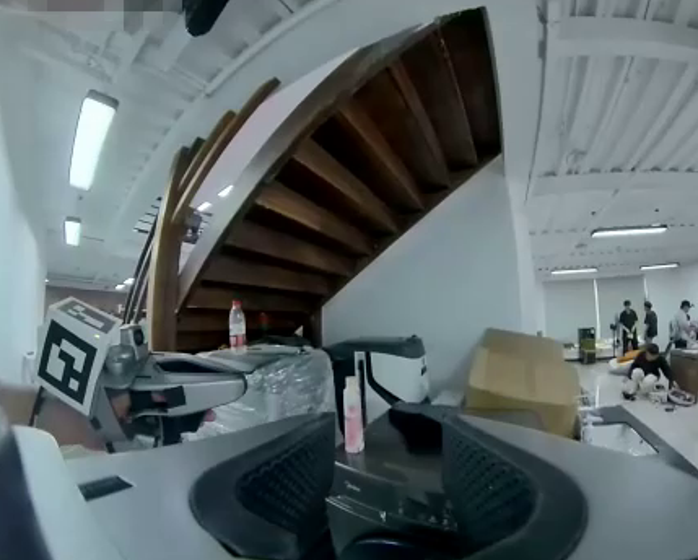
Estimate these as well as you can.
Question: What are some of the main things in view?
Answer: In view are a wooden staircase, bottles, a cardboard box, a cube with a printed marker, ceiling lights, black gripper jaws and some people.

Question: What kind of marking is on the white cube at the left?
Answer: It has a black-and-white square pattern like a fiducial marker.

Question: what is distance of pixel [349, 249] to the camera
No need to be exact. Tell me briefly.
Answer: About 1.9 m.

Question: From where this photo was taken, how far away is the machine at [386, 511]? No need to be exact. Tell me briefly.
Answer: About 0.4 m from the camera.

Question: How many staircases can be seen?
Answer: There is one staircase.

